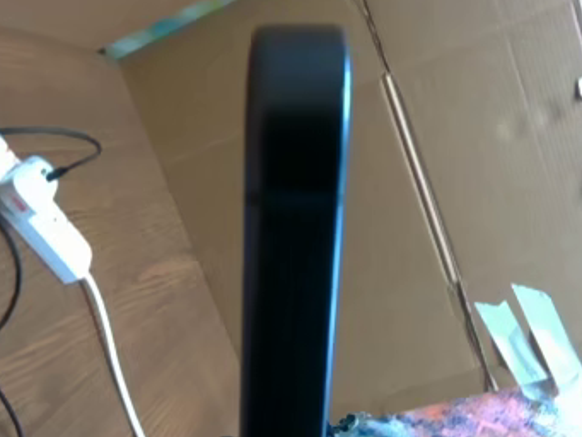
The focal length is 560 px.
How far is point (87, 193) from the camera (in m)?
0.779
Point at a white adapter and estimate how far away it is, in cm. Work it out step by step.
Location: (9, 180)
Opposite edges: (7, 219), (49, 180)
Apparent size = sqrt((49 - 7)^2 + (219 - 180)^2) = 57 px
Real size ≈ 6.4 cm
Depth = focal length * real size / apparent size = 560 * 6.4 / 57 = 62.9 cm
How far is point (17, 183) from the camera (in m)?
0.574
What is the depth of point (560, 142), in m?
0.895
